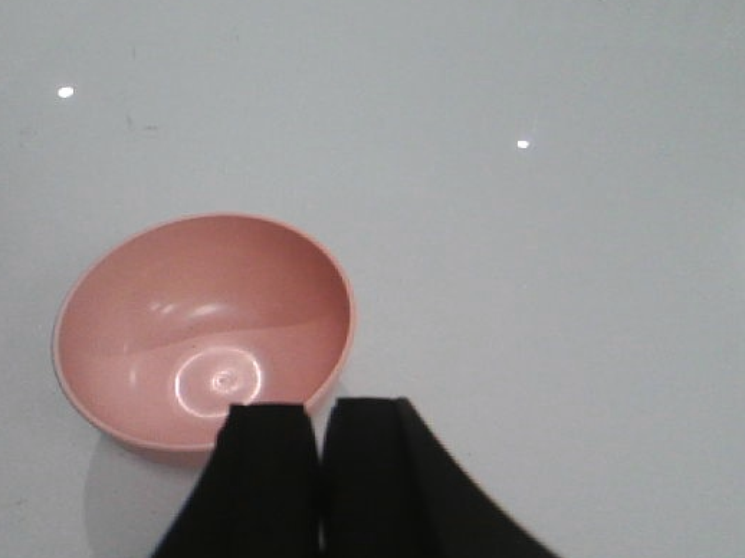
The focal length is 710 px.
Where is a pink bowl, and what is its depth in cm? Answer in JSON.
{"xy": [207, 314], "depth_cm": 37.2}
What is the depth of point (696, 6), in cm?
60.9
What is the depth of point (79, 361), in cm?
31.8
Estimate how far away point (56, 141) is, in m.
0.515
